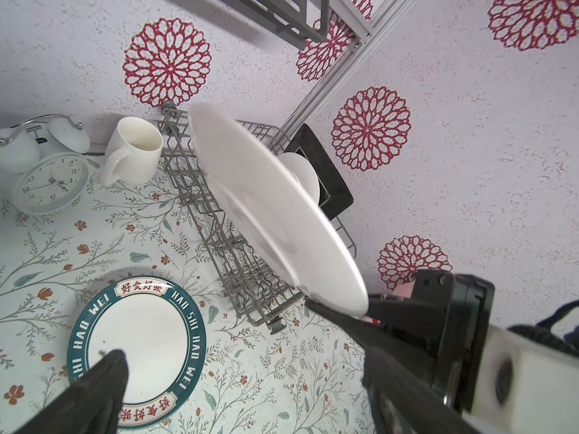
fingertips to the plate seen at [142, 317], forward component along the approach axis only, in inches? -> 7.9 inches
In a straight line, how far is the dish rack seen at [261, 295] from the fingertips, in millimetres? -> 432 millimetres
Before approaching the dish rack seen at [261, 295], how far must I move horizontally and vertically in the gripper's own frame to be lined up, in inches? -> right: 0.7 inches, then down: 10.8 inches
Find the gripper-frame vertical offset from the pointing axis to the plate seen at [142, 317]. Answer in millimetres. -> down: 191 millimetres
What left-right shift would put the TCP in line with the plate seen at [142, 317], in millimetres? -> left: 159 millimetres
